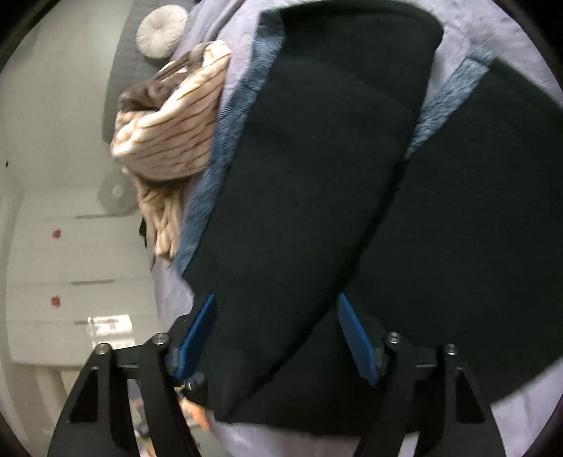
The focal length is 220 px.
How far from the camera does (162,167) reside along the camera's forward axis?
0.275 m

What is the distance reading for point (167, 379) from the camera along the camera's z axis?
5.3 cm

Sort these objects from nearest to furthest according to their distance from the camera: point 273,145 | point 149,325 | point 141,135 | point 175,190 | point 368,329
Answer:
1. point 368,329
2. point 273,145
3. point 141,135
4. point 175,190
5. point 149,325

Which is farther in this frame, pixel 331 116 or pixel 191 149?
pixel 191 149

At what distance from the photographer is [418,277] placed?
80 millimetres

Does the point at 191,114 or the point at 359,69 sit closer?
the point at 359,69

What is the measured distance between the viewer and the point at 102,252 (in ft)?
5.055

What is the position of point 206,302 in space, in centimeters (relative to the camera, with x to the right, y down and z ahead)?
(-3.7, 3.3, 10.4)

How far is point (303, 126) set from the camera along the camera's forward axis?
0.384 feet

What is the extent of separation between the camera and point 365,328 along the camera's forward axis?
0.076 meters

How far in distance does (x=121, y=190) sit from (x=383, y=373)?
229.2cm

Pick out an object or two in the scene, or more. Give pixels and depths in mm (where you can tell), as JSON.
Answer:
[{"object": "pants", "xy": [316, 158], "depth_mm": 115}, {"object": "round white cushion", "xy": [162, 31]}]

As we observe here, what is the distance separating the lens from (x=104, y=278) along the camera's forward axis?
57.69 inches

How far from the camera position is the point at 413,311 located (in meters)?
0.081

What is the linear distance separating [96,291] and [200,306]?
2057mm

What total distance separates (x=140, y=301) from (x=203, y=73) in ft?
6.432

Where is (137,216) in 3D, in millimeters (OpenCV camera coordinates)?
(-1471, -239, 1922)

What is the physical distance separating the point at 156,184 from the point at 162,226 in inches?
4.39
